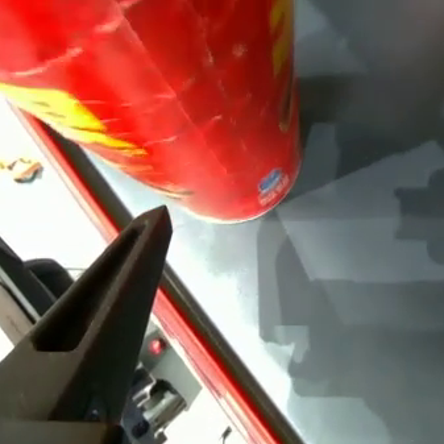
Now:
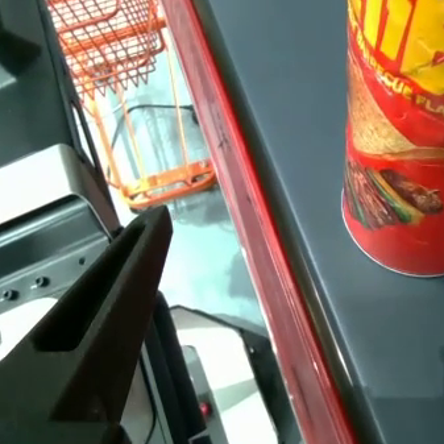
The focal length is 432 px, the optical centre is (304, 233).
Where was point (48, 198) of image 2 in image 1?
out of view
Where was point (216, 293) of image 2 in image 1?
hidden
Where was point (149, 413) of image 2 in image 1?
hidden
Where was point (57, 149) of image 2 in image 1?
out of view
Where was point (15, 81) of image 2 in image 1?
out of view
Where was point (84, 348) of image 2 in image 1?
on the gripper
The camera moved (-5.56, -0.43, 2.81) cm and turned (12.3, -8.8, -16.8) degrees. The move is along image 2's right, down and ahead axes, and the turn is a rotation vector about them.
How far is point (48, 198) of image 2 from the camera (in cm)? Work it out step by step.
Match in image 1: out of view, so can't triangulate
Estimated depth ≈ 32.6 cm
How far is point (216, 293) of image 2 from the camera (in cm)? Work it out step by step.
Match in image 1: hidden, so can't triangulate
Estimated depth ≈ 125.6 cm
